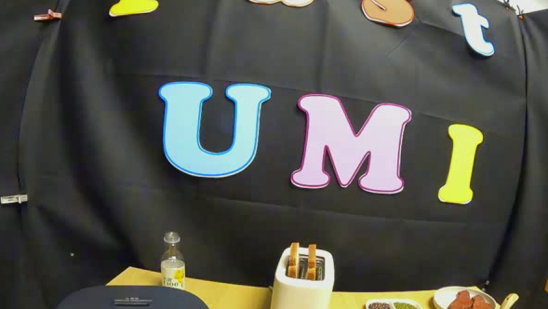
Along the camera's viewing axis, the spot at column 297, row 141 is 87 centimeters out.
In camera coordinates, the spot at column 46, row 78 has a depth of 82 centimeters.
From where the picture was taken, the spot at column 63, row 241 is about 80 centimeters away.
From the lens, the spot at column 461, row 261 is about 75 centimeters away.
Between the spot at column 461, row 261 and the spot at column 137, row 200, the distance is 106 centimeters.
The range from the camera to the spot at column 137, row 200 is 85 centimeters.
